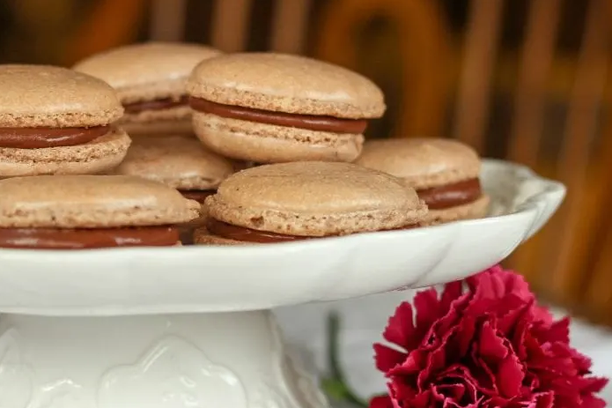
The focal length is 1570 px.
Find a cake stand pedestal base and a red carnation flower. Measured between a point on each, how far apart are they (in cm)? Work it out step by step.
Cake stand pedestal base: pixel (136, 406), depth ≈ 37.6 cm
Red carnation flower: pixel (481, 369), depth ≈ 38.1 cm
Difference in the image plane ≈ 8.4 cm
Depth difference = 38.1 - 37.6 = 0.5 cm
Total distance = sqrt(difference in the image plane^2 + depth difference^2) = sqrt(8.4^2 + 0.5^2) = 8.4 cm
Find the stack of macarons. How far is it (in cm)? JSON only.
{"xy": [122, 159], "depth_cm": 38.2}
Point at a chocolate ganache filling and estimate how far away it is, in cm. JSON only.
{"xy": [70, 238], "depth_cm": 33.6}
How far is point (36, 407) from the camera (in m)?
0.38
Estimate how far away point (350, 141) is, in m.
0.39
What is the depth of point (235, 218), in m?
0.36
